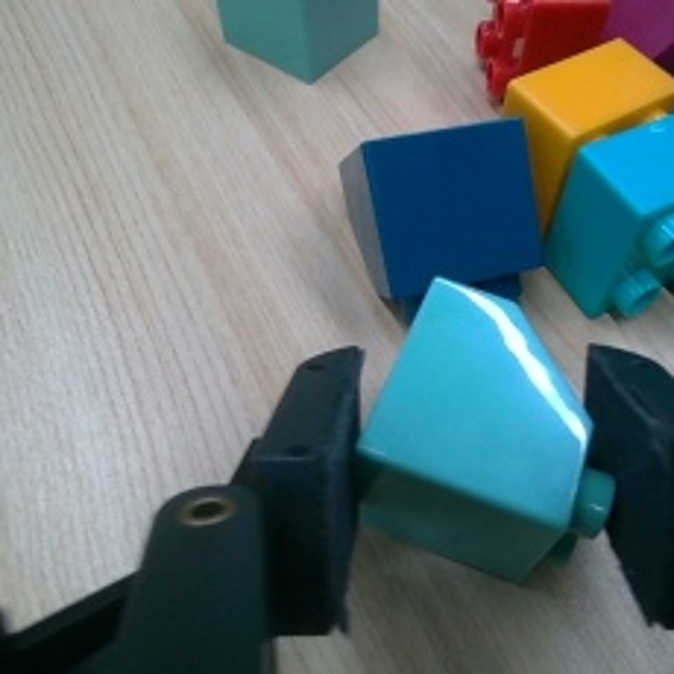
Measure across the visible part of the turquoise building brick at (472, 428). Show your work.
Actual size ≈ 2.9 cm
Opposite edges: (384, 389), (614, 491)
Size in the image = √((614 − 384)² + (491 − 389)²) = 252 px
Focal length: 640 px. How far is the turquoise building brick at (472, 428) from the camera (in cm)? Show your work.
Depth = focal length × actual size / size in the image = 640 × 2.9 / 252 = 7.4 cm
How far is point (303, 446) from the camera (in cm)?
6.8
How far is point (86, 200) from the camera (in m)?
0.144
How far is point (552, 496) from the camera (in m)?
0.068
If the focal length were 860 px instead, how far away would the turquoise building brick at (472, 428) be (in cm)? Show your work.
Depth = focal length × actual size / size in the image = 860 × 2.9 / 252 = 9.9 cm
